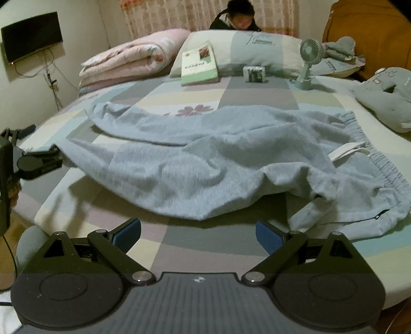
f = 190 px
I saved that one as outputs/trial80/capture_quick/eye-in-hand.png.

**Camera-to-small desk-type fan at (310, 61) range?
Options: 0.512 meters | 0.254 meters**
0.512 meters

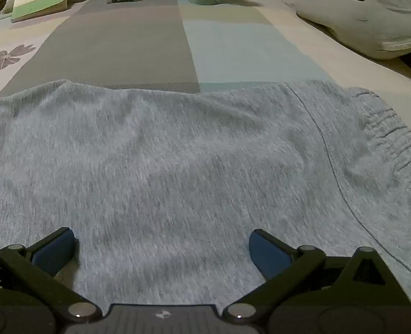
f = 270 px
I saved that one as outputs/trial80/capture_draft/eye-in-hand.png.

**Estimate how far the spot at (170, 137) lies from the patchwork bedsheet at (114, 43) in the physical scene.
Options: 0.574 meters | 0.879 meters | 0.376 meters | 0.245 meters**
0.245 meters

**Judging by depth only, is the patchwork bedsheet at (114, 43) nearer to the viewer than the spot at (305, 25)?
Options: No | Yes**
Yes

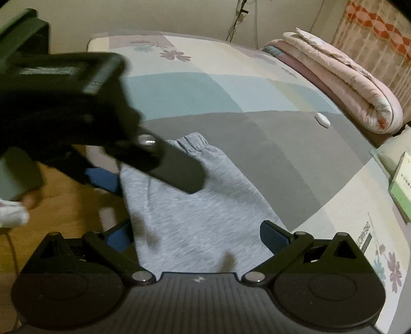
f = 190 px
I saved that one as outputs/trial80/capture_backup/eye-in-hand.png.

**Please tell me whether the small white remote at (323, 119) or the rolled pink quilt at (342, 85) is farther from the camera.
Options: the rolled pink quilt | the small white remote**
the rolled pink quilt

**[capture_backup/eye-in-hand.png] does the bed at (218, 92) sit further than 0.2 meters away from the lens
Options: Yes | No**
Yes

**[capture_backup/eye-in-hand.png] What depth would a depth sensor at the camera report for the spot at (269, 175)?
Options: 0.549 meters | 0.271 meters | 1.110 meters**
0.271 meters

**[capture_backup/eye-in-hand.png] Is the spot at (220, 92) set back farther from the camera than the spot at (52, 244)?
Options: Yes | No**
Yes

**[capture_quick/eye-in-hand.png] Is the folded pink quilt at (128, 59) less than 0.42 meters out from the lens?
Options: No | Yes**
No

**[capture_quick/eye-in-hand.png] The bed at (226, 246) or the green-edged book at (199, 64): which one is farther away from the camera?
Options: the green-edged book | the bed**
the green-edged book

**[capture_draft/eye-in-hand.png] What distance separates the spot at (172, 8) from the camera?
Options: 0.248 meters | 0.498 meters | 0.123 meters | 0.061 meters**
0.498 meters

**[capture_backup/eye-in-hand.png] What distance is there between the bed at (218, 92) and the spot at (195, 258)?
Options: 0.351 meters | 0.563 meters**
0.351 meters

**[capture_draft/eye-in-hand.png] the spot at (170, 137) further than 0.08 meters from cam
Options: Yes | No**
Yes

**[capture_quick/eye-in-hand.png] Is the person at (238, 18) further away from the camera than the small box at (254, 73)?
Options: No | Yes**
Yes

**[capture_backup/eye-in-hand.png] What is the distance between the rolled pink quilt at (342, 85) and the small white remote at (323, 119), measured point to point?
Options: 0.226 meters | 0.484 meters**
0.484 meters

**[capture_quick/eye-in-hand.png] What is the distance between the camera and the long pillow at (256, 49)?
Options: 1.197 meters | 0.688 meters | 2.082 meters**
0.688 meters

